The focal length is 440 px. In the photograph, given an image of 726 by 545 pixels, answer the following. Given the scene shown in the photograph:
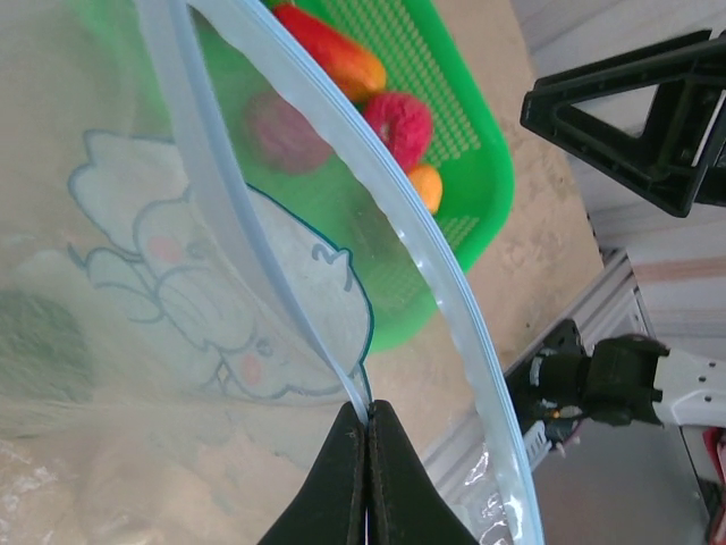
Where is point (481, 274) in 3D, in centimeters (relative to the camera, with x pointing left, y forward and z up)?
(-14.7, 52.9, -0.5)

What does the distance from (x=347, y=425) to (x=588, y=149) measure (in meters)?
0.174

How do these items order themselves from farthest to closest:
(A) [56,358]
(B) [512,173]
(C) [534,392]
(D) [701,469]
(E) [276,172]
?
(D) [701,469]
(C) [534,392]
(B) [512,173]
(E) [276,172]
(A) [56,358]

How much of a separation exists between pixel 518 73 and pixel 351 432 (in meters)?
0.658

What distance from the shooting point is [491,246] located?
21.44 inches

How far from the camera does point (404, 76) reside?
16.66 inches

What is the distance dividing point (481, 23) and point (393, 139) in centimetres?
30.7

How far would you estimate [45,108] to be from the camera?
0.268m

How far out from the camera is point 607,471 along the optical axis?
63.4cm

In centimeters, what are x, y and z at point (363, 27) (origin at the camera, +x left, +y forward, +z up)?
(-0.5, 41.4, 22.8)

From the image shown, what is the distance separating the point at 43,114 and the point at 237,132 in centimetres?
12.6

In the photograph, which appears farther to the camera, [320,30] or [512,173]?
[512,173]

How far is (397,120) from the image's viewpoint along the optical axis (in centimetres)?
39.1

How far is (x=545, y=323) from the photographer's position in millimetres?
591

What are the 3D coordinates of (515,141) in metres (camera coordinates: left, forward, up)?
(-0.212, 0.594, 0.173)

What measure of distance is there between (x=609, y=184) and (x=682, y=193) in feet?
1.990

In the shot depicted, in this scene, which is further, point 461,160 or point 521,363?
point 521,363

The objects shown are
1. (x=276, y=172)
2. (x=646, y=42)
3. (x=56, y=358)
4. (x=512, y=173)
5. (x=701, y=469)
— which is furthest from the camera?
(x=701, y=469)

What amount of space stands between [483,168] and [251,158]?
0.221m

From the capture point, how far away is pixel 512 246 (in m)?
0.568

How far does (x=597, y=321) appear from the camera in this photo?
66.1 centimetres

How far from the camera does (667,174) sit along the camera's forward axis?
177 mm

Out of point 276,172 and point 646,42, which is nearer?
point 276,172
